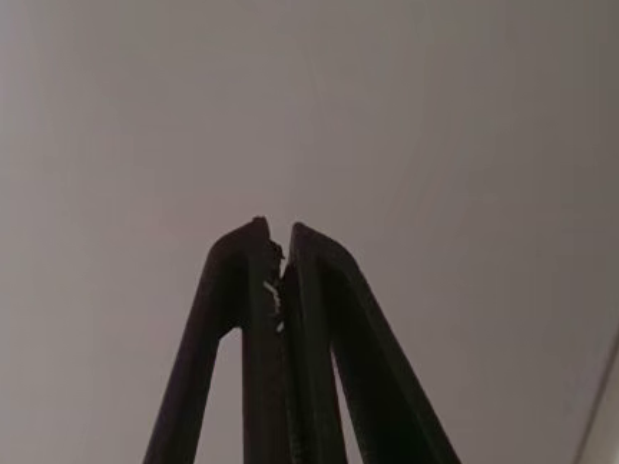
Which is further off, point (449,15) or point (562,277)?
point (562,277)
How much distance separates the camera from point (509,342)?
approx. 0.677 meters
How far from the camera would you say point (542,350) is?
approx. 0.687 meters
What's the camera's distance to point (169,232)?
approx. 0.591 meters
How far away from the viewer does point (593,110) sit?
approx. 0.570 meters
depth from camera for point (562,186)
approx. 0.600 meters
